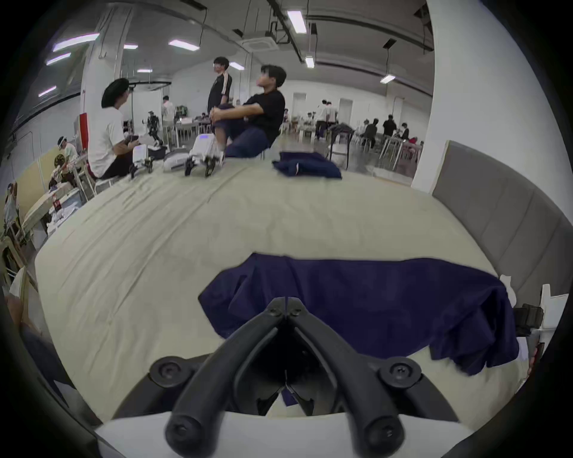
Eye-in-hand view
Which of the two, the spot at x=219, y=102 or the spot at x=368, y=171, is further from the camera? the spot at x=368, y=171
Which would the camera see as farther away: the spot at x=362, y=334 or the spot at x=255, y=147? the spot at x=255, y=147
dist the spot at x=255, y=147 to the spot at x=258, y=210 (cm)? 92.9 cm
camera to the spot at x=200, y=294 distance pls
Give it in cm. 23.6 cm
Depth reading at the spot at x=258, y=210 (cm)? 45.2 cm
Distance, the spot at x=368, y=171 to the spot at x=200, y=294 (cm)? 331.4 cm
